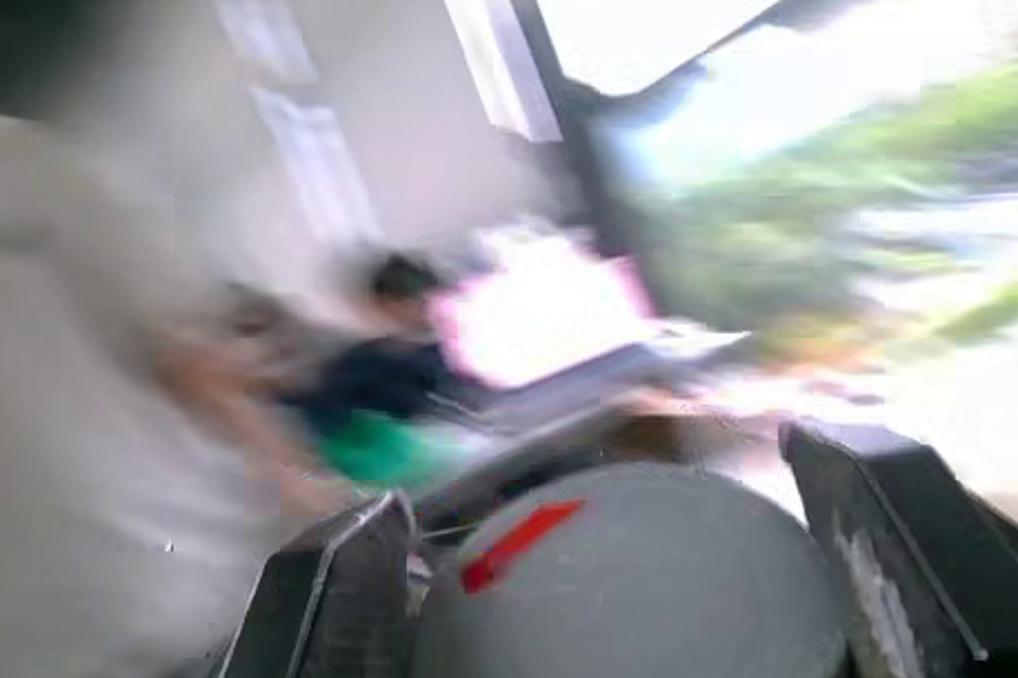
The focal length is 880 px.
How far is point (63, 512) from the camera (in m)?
0.914
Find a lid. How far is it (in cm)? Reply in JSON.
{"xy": [627, 667], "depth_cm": 8.3}
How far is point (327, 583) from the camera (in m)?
0.081
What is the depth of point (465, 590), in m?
0.099
